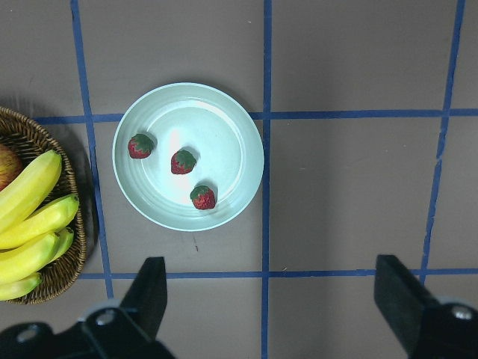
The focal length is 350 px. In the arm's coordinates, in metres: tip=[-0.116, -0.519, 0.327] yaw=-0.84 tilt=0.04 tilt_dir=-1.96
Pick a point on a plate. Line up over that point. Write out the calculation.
Plate: pixel (224, 120)
Going straight down, the gripper lands at: (255, 152)
Offset right in the image ≈ -0.039 m
Offset up in the image ≈ 0.042 m
Image right, in the arm's axes = (cos(yaw), sin(yaw)) = (cos(-0.84), sin(-0.84)) = (0.667, -0.745)
Image up, in the arm's axes = (-sin(yaw), cos(yaw)) = (0.745, 0.667)
Move = offset right × image right + offset up × image up = -0.039 × (0.667, -0.745) + 0.042 × (0.745, 0.667) = (0.005, 0.057) m
Goal = tip + move = (-0.116, -0.519) + (0.005, 0.057) = (-0.111, -0.462) m
Distance to move = √(0.005² + 0.057²) = 0.057 m
Lined up to begin with (within 0.02 m)? 0.057 ≥ 0.02, so no
